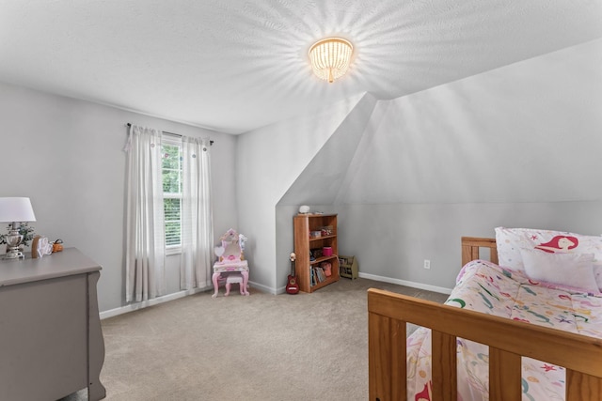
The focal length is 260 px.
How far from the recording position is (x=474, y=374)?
995mm

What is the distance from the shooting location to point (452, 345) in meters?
0.92

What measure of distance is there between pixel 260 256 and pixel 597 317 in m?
3.11

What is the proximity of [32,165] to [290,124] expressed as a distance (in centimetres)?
252

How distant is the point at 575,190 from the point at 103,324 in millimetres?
4831

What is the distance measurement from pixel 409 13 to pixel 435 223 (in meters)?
2.75

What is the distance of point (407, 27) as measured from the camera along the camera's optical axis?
5.08 ft

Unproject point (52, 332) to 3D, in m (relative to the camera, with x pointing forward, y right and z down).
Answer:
(1.48, -1.41, 0.75)

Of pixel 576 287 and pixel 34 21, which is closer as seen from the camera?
pixel 34 21

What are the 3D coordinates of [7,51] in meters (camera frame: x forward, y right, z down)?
(1.78, -2.00, -1.02)

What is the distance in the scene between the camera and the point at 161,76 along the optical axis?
211cm

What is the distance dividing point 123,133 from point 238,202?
1.66 m

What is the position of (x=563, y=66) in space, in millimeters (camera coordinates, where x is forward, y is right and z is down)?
(1883, 1890, -967)

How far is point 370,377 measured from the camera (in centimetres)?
104

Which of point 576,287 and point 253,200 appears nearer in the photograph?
point 576,287

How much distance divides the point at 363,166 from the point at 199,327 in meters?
2.72

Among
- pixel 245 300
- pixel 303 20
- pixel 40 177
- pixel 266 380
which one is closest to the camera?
pixel 303 20

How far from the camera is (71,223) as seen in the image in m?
2.53

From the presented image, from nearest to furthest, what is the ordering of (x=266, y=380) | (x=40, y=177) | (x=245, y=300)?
(x=266, y=380) → (x=40, y=177) → (x=245, y=300)

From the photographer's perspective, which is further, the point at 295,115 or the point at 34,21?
the point at 295,115

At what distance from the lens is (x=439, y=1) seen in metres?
1.35

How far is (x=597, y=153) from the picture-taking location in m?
2.25

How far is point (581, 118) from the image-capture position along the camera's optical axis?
2100mm
